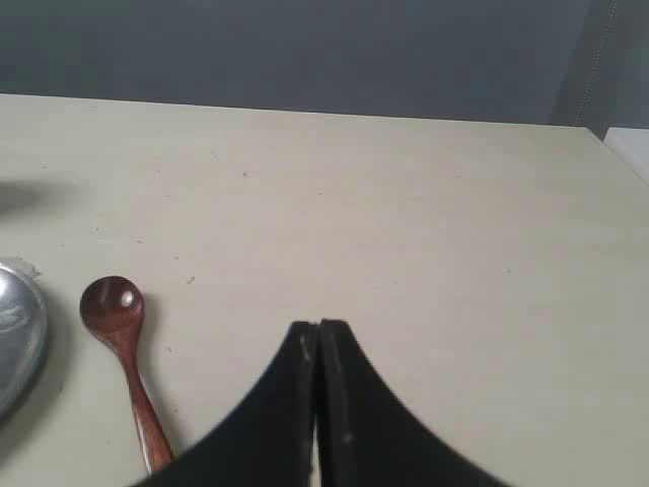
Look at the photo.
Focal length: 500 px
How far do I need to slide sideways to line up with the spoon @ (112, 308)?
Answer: Measured left/right from the fingertips, the spoon @ (112, 308) sits 14.1 cm left.
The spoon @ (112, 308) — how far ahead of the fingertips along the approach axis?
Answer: Along where the gripper points, the separation between its tips and the spoon @ (112, 308) is 20.1 cm.
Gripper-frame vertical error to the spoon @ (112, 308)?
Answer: In the gripper's own frame, the vertical correction needed to align with the spoon @ (112, 308) is 10.2 cm down.
